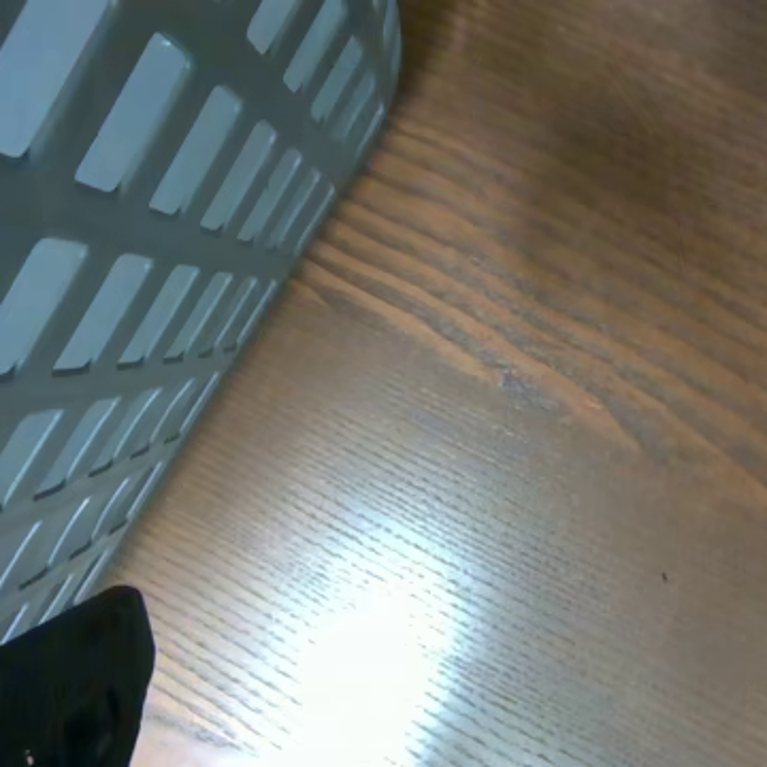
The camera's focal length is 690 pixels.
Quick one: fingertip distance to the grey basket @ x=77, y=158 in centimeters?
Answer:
10.0cm
